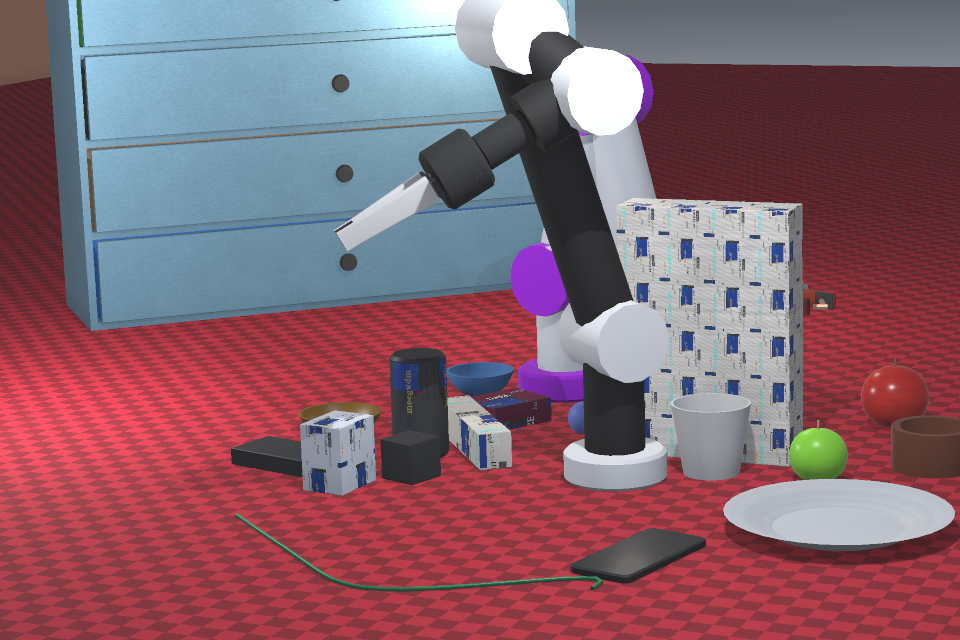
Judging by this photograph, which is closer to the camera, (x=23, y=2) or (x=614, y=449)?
(x=614, y=449)

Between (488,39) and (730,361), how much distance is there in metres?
0.487

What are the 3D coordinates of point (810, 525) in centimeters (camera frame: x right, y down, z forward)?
(33.9, 21.1, 231.2)

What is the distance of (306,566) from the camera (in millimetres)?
2244

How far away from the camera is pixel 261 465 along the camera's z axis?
2.601m

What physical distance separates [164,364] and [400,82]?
624 millimetres

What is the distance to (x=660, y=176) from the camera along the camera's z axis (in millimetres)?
4798

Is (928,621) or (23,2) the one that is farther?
(23,2)

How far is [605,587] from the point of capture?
2151mm

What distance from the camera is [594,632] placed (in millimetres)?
2029

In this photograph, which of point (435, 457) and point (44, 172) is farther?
point (44, 172)

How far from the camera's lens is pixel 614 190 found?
2.801 meters

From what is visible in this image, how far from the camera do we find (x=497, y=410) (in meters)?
2.730

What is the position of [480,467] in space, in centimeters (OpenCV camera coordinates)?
(0.1, 16.8, 256.9)

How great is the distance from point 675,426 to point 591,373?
119 millimetres

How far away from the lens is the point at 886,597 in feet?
6.882

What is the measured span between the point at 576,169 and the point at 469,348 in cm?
83.7
